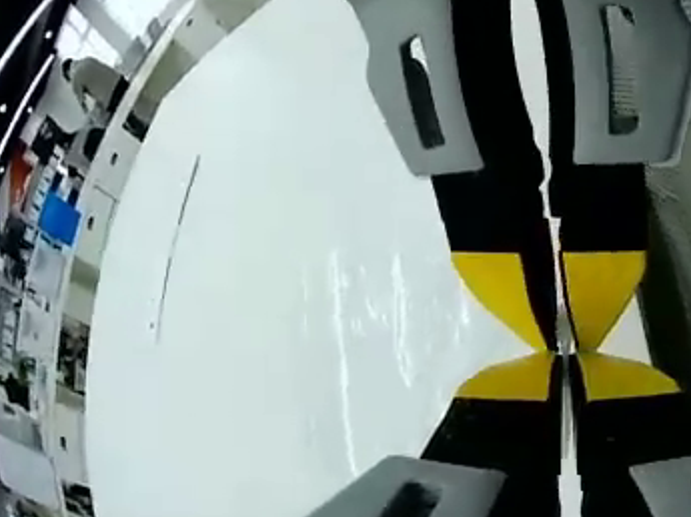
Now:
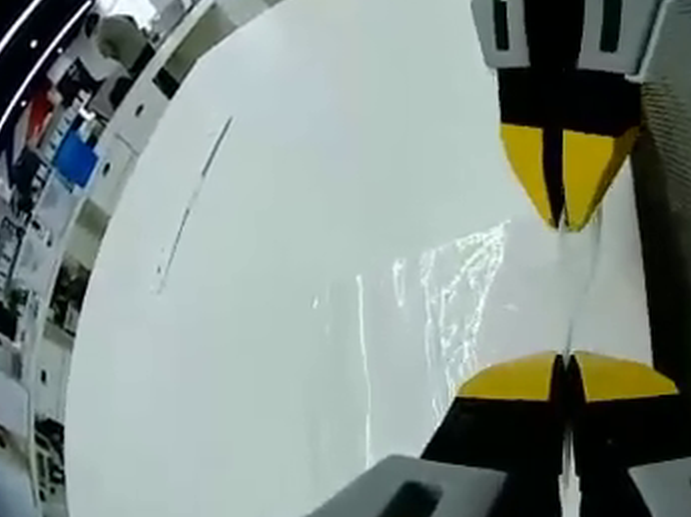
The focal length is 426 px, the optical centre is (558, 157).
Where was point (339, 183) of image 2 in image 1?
[312, 214]
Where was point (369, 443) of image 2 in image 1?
hidden
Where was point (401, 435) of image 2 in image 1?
hidden
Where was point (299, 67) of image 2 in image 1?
[260, 95]
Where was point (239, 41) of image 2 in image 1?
[200, 75]
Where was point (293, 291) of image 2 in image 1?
[283, 332]
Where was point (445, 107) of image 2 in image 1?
hidden
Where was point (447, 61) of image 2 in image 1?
hidden
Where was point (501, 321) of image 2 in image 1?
[494, 342]
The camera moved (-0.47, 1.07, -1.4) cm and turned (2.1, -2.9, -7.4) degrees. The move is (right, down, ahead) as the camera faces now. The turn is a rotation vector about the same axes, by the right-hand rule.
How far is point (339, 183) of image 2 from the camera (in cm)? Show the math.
In image 1: (312, 214)
Lens distortion: too large to triangulate
Depth by eye ≈ 33.0 cm
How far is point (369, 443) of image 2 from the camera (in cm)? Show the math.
In image 1: hidden, so can't triangulate
Depth by eye ≈ 18.8 cm
